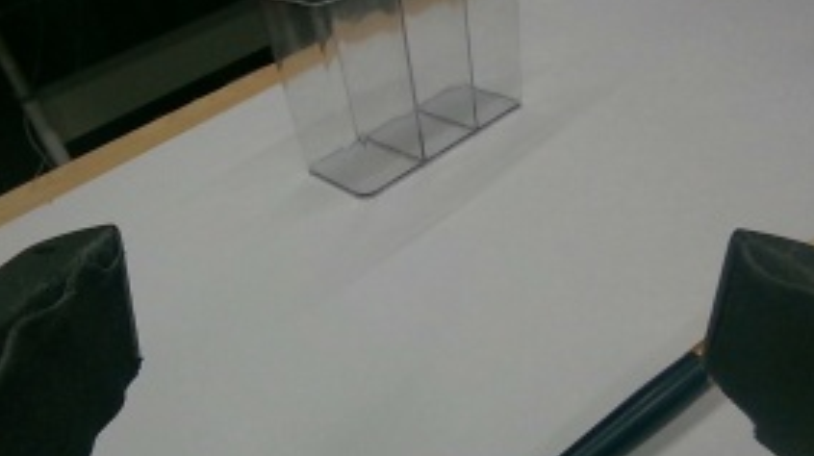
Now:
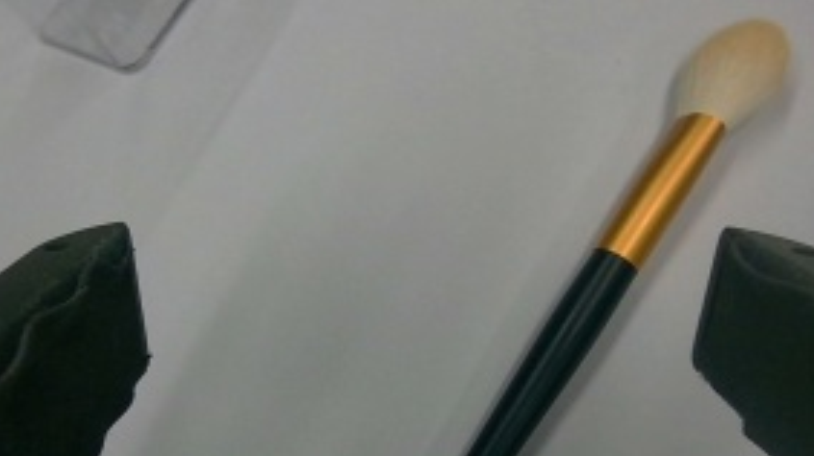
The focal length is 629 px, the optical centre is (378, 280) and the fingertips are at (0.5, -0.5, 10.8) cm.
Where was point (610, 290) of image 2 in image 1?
[692, 379]
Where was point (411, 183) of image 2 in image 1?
[546, 297]
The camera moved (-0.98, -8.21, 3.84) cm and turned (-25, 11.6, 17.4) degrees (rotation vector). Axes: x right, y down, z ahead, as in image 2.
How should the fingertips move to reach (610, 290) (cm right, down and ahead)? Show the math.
Match in image 1: (692, 379)
Lens distortion: small
Corrected for the turn = (692, 379) rotated by (25, -11.6, -17.4) degrees = (532, 26)
Shift in y = 26 - 290 = -264 px
Pixels from centre = 26 - 280 = -254 px
Depth = (focal length * move down - pixels from centre * move ahead) / shift = (629 * (-8.21) - (-254) * 3.84) / (-264) = (-5164.09 - (-975.36)) / (-264) = -4188.73 / (-264) = 15.9 cm
Right of the camera = (x - centre x) * depth / focal length = (610 - 378) * 15.9 / 629 = 5.9 cm
Down from the camera = (y - centre y) * depth / focal length = (290 - 280) * 15.9 / 629 = 0.3 cm
From the fingertips = (right, down, depth) - fingertips = (5.9, 0.3, 15.9) - (0.5, -0.5, 10.8) = (5.4, 0.8, 5.1) cm
Between the fingers? no
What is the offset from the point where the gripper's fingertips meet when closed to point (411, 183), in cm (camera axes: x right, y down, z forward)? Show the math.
Match in image 1: (546, 297)
Lens distortion: small
Corrected for the turn = (546, 297) rotated by (25, -11.6, -17.4) degrees = (378, -22)
Shift in y = -22 - 183 = -205 px
Pixels from centre = -22 - 280 = -302 px
Depth = (focal length * move down - pixels from centre * move ahead) / shift = (629 * (-8.21) - (-302) * 3.84) / (-205) = (-5164.09 - (-1159.68)) / (-205) = -4004.41 / (-205) = 19.5 cm
Right of the camera = (x - centre x) * depth / focal length = (411 - 378) * 19.5 / 629 = 1.0 cm
Down from the camera = (y - centre y) * depth / focal length = (183 - 280) * 19.5 / 629 = -3.0 cm
From the fingertips = (right, down, depth) - fingertips = (1.0, -3.0, 19.5) - (0.5, -0.5, 10.8) = (0.5, -2.5, 8.7) cm
Between the fingers? no
